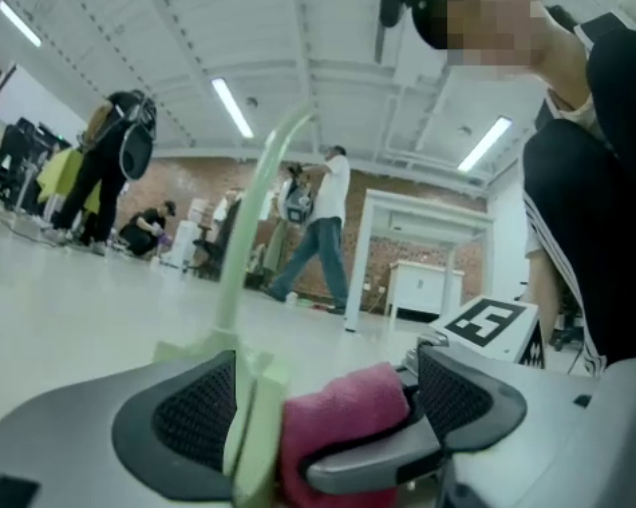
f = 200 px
The camera depth at the point at (327,146) is 377 centimetres.
The distance between the camera and the point at (485,106) comes out to 188 centimetres.
The depth of the point at (312,127) is 313 centimetres.
The point at (170,134) has a depth from the camera of 392 centimetres.
In terms of distance to the camera, between the point at (212,155) and the point at (208,96) the larger belongs to the point at (212,155).
The distance separating the point at (253,268) and the point at (212,155) is roughly 307 centimetres.
Seen from the camera, the point at (253,268) lies at a depth of 280 centimetres.
